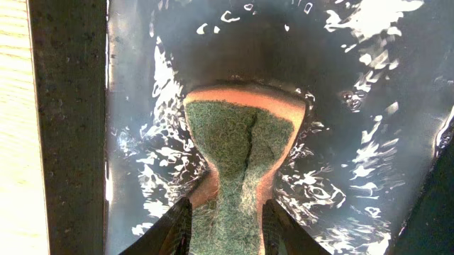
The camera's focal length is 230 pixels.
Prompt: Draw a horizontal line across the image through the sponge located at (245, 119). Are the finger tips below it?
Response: yes

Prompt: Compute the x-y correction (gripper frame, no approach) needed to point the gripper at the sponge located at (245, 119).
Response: 8 mm right; 34 mm up

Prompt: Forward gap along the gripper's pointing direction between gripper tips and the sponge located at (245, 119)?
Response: roughly 16 mm

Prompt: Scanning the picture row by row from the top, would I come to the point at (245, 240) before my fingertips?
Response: no

